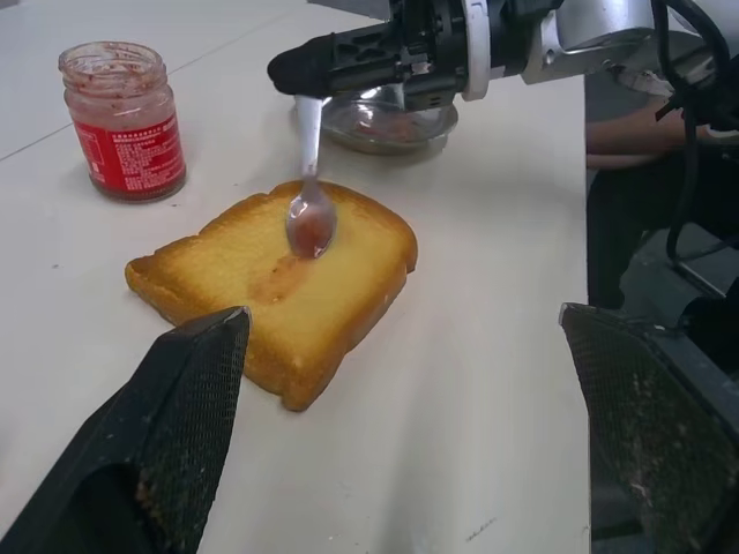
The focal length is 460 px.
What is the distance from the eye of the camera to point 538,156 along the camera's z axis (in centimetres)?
39.3

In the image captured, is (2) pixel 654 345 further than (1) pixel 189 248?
No

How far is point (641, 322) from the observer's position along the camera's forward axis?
0.079 m

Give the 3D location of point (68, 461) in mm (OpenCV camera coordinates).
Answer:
(-38, 23, 57)

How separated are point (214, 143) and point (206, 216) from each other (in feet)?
0.282

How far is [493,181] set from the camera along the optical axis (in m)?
0.355

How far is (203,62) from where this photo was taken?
0.442 meters

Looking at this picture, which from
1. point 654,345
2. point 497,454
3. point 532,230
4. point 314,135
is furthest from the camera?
point 532,230

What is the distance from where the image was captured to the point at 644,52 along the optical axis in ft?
0.782

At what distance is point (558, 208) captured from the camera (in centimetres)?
34.0

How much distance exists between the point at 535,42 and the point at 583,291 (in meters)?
0.145

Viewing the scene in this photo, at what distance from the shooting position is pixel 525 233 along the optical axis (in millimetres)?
313

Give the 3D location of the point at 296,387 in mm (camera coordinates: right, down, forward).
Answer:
(-30, 44, 191)

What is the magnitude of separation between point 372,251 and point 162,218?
13.1 cm

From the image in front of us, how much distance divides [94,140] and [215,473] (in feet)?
0.795

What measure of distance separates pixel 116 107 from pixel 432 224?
0.643 ft

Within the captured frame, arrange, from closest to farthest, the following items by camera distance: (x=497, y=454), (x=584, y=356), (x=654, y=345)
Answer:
(x=654, y=345)
(x=584, y=356)
(x=497, y=454)

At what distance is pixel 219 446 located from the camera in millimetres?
82

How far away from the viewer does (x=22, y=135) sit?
318 mm

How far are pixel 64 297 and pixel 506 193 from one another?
11.49 inches

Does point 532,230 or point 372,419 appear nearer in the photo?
point 372,419

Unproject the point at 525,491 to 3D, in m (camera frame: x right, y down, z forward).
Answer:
(0.065, 0.086, 0.187)

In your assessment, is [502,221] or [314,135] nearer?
[314,135]
